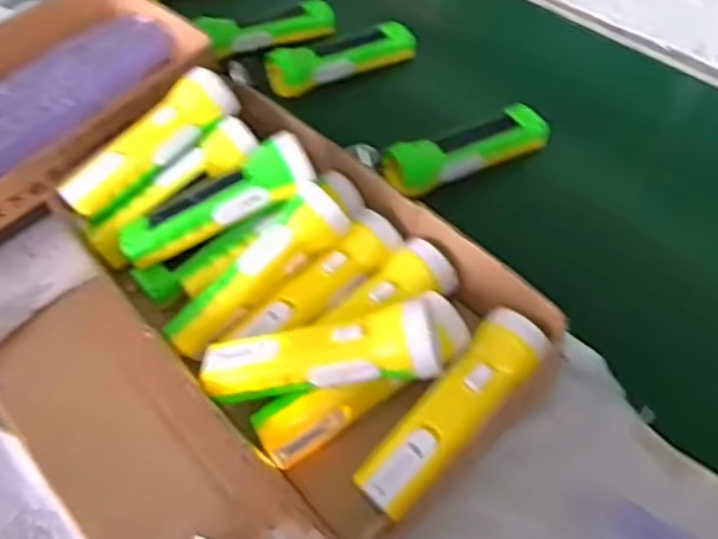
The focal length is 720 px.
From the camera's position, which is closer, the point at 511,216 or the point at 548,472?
the point at 548,472

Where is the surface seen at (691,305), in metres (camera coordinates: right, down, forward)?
(0.509, 0.054, 1.108)

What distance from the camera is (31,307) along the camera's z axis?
2.046ft

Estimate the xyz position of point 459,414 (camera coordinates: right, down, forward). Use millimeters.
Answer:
(68, 98, 499)

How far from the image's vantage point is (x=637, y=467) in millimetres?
503

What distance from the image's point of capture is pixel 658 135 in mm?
1055

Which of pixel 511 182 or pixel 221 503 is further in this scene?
pixel 511 182

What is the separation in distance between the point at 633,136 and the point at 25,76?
0.834m

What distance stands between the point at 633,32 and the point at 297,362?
576mm

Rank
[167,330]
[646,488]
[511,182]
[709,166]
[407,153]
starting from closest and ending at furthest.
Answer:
[646,488]
[167,330]
[407,153]
[709,166]
[511,182]

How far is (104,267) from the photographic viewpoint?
620mm

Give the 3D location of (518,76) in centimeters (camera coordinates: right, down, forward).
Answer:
(23.9, -29.1, 105.8)

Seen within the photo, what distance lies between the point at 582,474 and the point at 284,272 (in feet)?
0.859

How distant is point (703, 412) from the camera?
1120 mm

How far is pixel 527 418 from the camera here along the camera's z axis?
0.537 metres

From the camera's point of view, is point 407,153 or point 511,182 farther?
point 511,182

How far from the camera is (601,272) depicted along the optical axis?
115.7 centimetres

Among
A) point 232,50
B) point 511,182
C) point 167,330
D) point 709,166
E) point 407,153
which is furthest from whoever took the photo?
point 511,182

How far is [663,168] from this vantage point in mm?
1070

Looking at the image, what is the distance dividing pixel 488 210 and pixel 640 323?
0.299 meters

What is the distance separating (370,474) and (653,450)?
0.203 m

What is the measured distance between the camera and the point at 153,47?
80.2 centimetres

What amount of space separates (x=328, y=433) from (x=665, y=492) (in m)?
0.231
